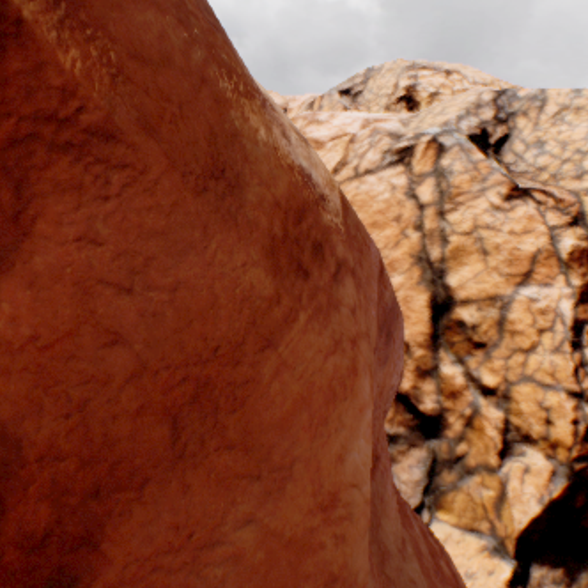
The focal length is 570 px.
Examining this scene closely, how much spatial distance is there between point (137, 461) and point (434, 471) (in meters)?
21.6

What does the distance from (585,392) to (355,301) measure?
18.9m

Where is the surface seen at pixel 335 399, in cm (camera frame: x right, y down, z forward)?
(21, 59, 347)

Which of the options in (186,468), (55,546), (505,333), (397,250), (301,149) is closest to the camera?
(55,546)

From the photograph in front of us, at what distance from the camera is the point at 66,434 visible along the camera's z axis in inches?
92.0

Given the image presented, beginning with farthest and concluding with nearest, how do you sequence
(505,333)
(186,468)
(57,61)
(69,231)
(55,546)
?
(505,333)
(186,468)
(55,546)
(69,231)
(57,61)

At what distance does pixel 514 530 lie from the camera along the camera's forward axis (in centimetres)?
2076

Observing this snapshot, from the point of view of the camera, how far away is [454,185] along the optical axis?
22.8 metres

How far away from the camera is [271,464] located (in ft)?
10.2

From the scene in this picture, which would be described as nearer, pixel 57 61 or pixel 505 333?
pixel 57 61

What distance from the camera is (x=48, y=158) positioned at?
6.62 feet

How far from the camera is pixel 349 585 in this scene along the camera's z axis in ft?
12.4

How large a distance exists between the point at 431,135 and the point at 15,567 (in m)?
23.9

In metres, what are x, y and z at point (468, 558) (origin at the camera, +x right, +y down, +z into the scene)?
(5.38, 8.43, 20.63)

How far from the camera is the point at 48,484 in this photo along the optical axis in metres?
2.35

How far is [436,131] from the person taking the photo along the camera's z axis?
78.8ft

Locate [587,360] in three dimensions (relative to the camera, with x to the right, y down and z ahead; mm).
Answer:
(9308, 2001, 20768)

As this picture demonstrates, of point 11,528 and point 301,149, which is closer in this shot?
point 11,528

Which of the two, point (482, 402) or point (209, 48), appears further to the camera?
point (482, 402)

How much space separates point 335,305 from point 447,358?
19.6 m

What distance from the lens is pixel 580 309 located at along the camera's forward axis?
21.3m

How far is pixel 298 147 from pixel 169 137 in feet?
5.56

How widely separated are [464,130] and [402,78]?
165 feet
